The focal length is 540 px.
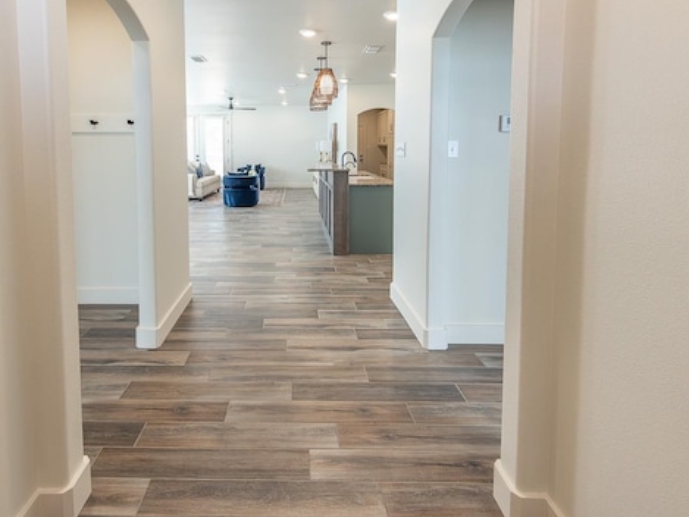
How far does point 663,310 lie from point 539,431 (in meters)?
0.73

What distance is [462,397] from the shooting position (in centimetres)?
290

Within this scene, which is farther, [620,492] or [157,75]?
[157,75]

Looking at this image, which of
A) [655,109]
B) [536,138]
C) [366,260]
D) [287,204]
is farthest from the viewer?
[287,204]

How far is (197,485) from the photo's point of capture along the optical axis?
6.72ft

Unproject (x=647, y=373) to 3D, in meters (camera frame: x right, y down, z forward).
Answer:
(0.71, 0.27, 1.36)

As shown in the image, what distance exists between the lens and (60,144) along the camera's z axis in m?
1.67

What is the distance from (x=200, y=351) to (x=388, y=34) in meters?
4.26

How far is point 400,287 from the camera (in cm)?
445

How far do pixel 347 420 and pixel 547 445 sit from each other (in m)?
0.99

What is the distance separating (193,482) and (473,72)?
2.82 m

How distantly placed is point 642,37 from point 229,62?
7272mm

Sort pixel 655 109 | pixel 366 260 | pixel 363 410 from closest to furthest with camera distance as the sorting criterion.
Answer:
pixel 655 109 → pixel 363 410 → pixel 366 260

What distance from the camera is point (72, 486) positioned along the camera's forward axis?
1.80 metres

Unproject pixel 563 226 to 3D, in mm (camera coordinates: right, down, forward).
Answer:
(673, -101, 1742)

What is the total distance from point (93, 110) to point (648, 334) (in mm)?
4127

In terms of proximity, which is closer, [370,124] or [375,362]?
[375,362]

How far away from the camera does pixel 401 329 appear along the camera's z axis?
3.97 m

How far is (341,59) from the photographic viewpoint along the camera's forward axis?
756 centimetres

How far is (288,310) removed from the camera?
14.3 feet

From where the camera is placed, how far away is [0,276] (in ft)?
4.93

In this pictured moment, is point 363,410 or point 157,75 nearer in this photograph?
point 363,410

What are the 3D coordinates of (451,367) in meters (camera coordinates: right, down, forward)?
(0.62, 0.64, 3.29)
